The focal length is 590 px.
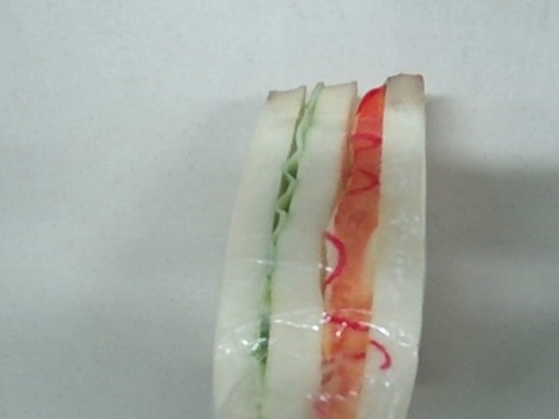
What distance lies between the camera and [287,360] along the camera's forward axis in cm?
12.2

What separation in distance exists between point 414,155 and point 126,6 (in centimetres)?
12.1

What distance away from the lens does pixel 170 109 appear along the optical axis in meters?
0.22

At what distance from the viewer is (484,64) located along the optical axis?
0.20 m

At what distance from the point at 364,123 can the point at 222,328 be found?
0.223 ft

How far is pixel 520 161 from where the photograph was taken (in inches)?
7.87

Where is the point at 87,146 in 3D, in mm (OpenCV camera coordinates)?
(-69, -22, 229)

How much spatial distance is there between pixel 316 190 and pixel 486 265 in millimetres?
94

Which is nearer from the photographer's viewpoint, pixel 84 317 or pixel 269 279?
pixel 269 279

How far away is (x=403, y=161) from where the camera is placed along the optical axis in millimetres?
148

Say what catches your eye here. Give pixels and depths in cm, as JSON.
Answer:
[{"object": "sandwich", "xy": [323, 306], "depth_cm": 12.6}]

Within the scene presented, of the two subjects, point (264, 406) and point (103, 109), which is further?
point (103, 109)

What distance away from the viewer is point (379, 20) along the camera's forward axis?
0.656ft

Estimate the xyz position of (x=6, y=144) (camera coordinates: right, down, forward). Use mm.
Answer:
(-99, -23, 235)

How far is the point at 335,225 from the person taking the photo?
5.42 inches

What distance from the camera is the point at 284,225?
0.14m

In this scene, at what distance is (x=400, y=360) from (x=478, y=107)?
0.370ft

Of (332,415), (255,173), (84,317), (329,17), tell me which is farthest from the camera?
(84,317)
